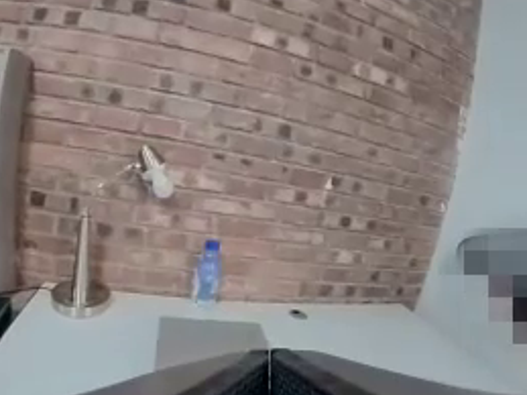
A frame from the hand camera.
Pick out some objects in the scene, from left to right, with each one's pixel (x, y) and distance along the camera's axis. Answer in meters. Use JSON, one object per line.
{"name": "gray mat", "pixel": [180, 341], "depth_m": 0.593}
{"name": "blue water bottle", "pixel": [206, 279], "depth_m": 0.791}

